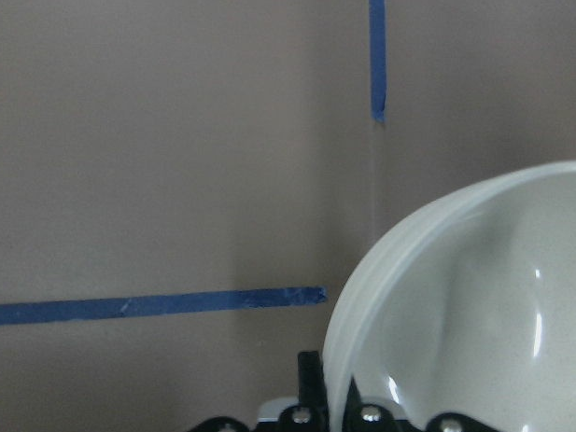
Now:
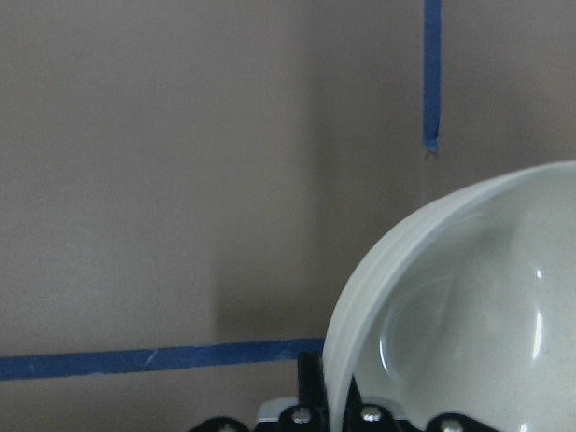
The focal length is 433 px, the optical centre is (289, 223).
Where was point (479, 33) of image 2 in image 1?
[420, 16]
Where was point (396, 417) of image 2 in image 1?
on the gripper
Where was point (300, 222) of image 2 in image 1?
[259, 185]
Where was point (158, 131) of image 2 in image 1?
[129, 104]
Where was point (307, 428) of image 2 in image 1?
on the gripper
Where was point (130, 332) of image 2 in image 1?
[106, 283]
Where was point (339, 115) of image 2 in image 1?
[293, 90]
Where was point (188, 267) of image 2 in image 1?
[158, 225]
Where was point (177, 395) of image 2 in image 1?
[150, 340]
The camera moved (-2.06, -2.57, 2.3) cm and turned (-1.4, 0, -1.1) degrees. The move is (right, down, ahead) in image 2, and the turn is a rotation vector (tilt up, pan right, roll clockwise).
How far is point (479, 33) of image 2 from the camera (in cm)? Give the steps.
Match in image 1: (420, 16)
Lens distortion: small
With the camera's turn undone = (420, 16) rotated by (1.4, 0, 1.1) degrees = (426, 5)
Disparity in x = 426 − 479 = -53 px
Pixels from centre = 426 − 289 = 137 px
Depth = (focal length × move right − pixels from centre × move ahead) ÷ disparity = (433 × (-2.06) − 137 × 2.3) ÷ (-53) = (-891.98 − 315.1) ÷ (-53) = -1207.08 ÷ (-53) = 22.8 cm
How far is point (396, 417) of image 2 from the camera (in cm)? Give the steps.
Match in image 1: it moves with the camera, so can't triangulate
Estimated depth ≈ 12.2 cm
